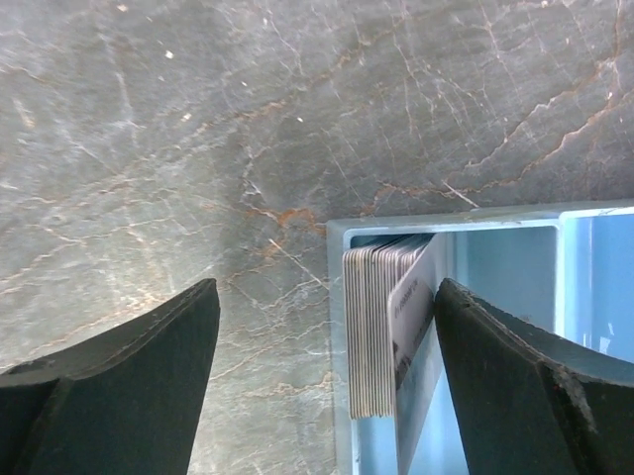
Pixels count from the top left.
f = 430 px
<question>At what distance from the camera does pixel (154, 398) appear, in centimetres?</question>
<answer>Somewhere near 9.5 centimetres.</answer>
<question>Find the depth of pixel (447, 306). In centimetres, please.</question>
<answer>About 13.2 centimetres.</answer>
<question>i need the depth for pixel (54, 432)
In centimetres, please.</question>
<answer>6.2 centimetres.</answer>
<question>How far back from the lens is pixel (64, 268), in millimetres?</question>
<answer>Looks like 192 millimetres.</answer>
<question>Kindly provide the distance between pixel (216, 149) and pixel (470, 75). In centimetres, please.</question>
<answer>About 12.7 centimetres.</answer>
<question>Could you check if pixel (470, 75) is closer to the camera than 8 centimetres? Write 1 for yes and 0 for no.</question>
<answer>0</answer>
